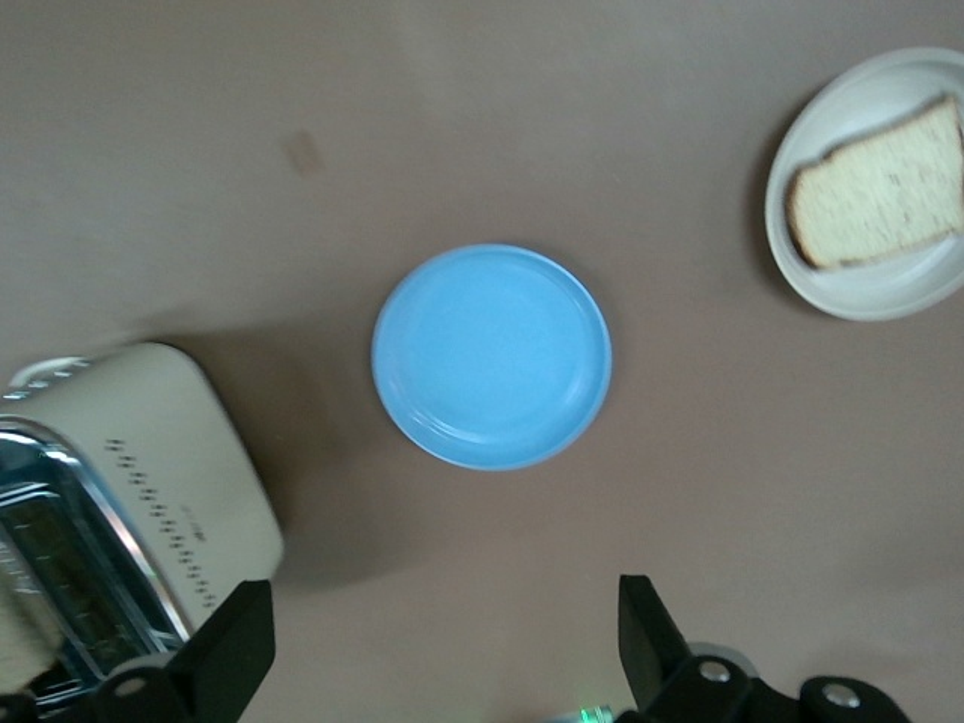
From the tips of the fingers, how far is it to the plate near [493, 353] (cm)? No need to be exact.
35
